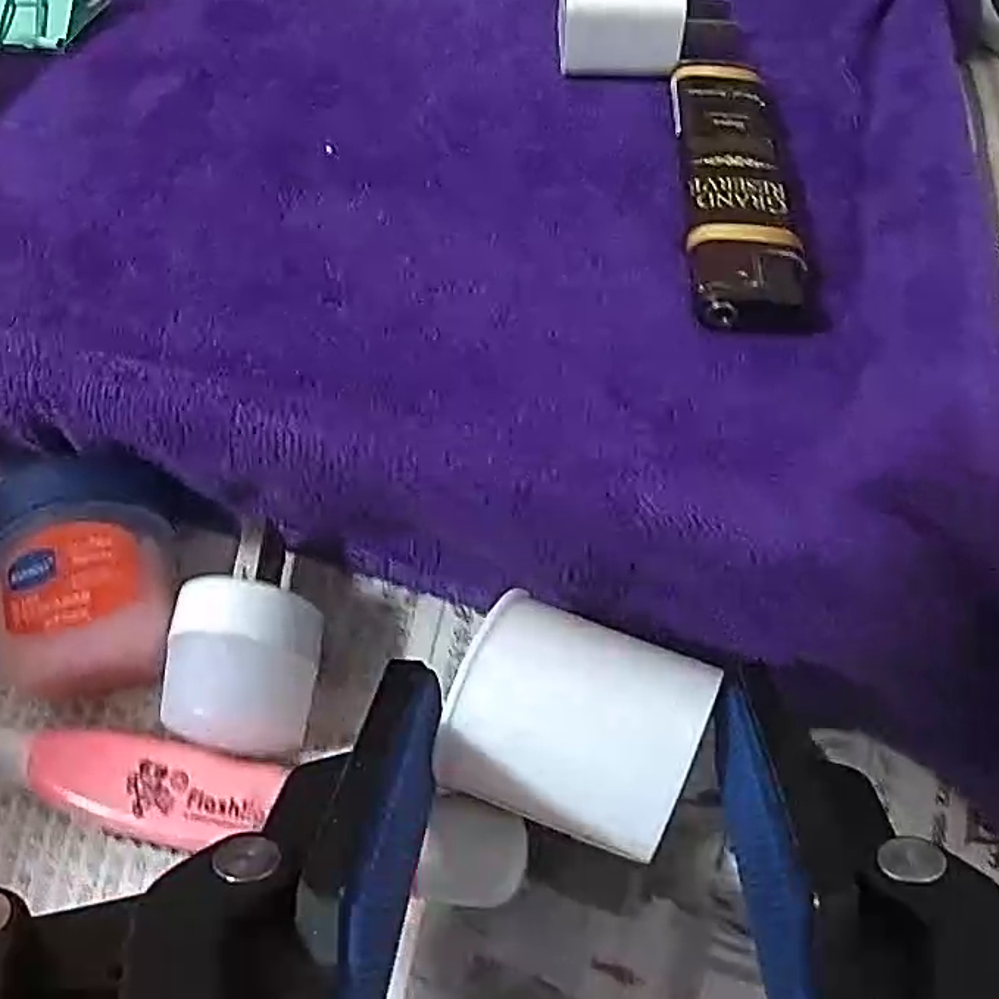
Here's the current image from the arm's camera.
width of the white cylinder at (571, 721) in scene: 0.03 m
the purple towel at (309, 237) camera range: 0.18 m
